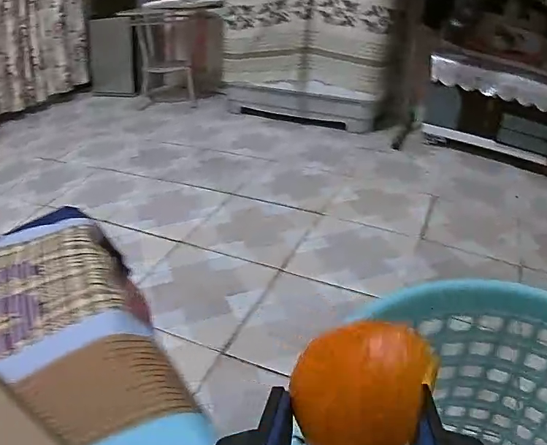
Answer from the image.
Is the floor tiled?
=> Yes, the floor is covered in pale tiles.
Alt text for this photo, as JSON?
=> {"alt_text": "A gripper holding an orange object beside a turquoise lattice basket, above a tiled floor with striped fabric at the left."}
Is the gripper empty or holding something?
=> Holding something
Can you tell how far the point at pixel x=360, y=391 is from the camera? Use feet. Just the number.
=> 0.3
